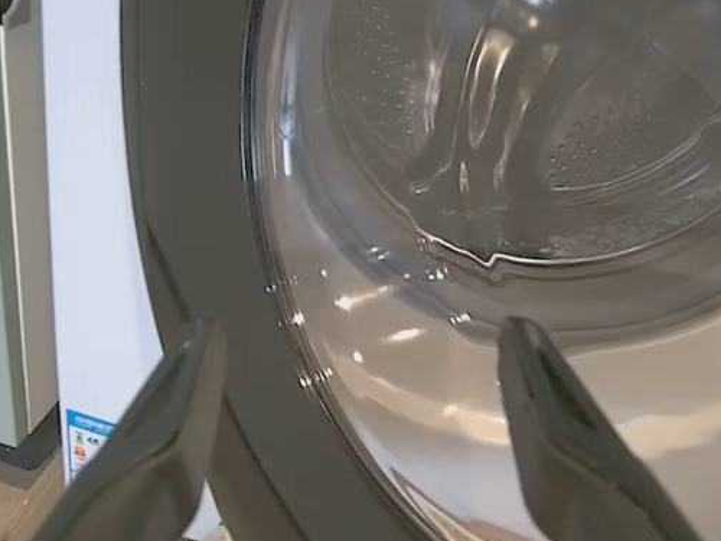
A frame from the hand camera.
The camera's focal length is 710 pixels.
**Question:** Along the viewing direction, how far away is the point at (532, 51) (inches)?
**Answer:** 14.3 in.

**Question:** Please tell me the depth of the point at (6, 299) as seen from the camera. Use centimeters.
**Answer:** 49.6 cm.

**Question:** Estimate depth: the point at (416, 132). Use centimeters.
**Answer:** 39.4 cm.

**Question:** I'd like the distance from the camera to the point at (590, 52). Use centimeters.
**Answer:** 35.6 cm.

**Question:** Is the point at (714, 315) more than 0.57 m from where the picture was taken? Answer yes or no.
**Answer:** No.

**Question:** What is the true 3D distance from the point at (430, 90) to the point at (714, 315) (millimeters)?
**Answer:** 209 mm.

